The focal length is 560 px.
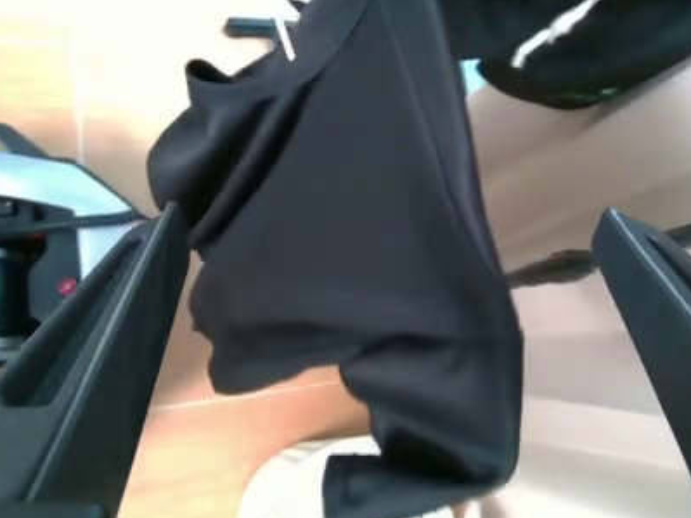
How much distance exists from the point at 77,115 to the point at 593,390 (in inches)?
45.02

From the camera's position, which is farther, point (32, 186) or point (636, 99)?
point (32, 186)

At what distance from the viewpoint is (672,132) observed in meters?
0.69

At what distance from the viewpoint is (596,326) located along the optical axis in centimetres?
86.1

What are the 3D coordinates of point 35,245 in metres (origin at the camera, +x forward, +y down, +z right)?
(0.959, -0.024, -0.532)

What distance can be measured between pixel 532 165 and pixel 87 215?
2.582ft

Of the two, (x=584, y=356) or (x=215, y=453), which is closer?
(x=584, y=356)

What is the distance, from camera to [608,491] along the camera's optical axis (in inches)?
35.90

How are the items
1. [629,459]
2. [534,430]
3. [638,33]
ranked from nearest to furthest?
[638,33]
[629,459]
[534,430]

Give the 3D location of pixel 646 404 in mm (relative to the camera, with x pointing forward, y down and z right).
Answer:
(805, 211, 439)

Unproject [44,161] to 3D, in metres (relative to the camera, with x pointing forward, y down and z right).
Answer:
(0.935, -0.163, -0.505)

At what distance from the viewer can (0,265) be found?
93.8 cm

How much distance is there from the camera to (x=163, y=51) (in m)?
1.26

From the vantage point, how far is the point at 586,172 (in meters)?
0.86

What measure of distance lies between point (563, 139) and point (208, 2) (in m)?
0.89

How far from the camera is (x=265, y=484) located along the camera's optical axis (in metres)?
1.13

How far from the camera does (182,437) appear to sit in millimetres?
1126

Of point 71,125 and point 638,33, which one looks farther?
point 71,125

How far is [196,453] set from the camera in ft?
3.71

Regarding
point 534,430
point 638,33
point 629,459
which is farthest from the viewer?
point 534,430

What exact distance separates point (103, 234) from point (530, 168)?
30.16 inches

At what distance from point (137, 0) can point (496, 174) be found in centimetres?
89.1

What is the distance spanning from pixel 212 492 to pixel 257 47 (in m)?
1.00
